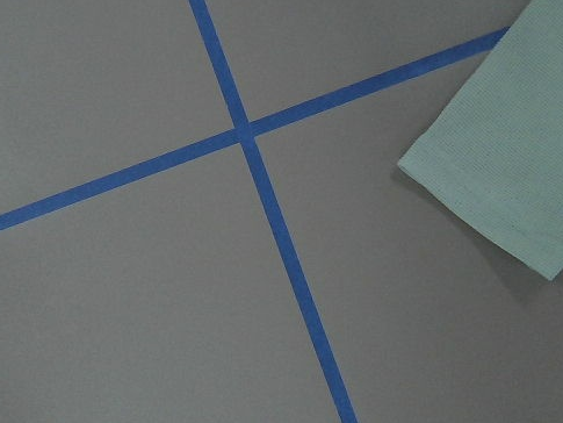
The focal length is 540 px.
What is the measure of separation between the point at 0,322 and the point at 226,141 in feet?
0.638

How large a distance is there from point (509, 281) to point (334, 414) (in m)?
0.139

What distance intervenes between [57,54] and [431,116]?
251mm

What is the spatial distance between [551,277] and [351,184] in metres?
0.134

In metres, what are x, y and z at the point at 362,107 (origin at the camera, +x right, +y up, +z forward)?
(0.053, 0.068, 0.354)

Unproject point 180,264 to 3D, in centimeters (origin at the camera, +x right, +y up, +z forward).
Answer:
(-6.7, -3.5, 35.3)

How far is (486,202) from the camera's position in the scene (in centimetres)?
35.1

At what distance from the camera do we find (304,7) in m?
0.355

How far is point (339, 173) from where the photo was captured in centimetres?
35.3

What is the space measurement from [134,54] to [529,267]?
0.946 ft

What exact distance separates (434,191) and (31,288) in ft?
0.893

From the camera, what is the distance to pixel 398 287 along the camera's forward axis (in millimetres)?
352

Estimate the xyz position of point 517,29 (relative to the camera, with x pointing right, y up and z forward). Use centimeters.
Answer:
(15.0, 11.6, 35.2)

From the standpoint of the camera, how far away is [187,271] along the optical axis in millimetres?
353

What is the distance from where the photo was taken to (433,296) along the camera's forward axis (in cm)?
35.2

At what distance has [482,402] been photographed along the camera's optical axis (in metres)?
0.351

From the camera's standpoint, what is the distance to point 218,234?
0.353 m

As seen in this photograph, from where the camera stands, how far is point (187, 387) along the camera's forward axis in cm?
35.2
